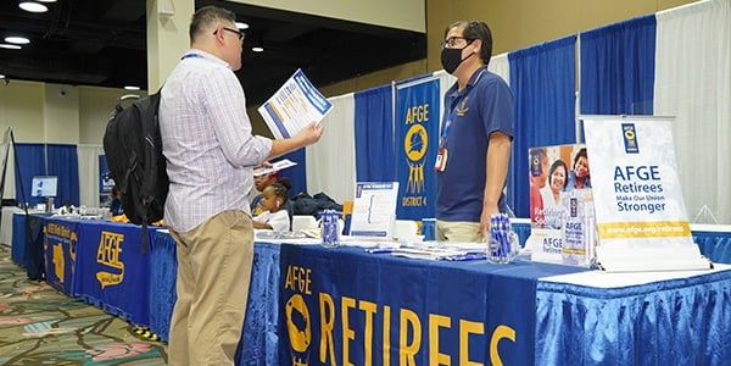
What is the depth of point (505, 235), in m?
1.440
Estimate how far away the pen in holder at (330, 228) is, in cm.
196.1
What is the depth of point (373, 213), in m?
2.061
